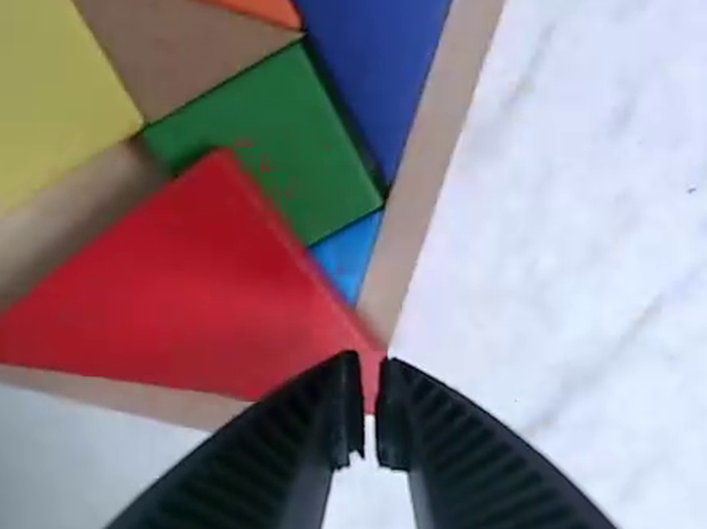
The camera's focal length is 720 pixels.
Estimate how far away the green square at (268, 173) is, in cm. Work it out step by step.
Physical span ~ 3.7 cm
Edge pixels: (219, 86), (309, 246)
Span in the image = sqrt((309 - 219)**2 + (246 - 86)**2) = 184 px
Distance = focal length * physical span / span in the image = 720 * 3.7 / 184 = 14.5 cm
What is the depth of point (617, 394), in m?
0.17
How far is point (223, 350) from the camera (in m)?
0.16
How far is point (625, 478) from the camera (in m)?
0.18
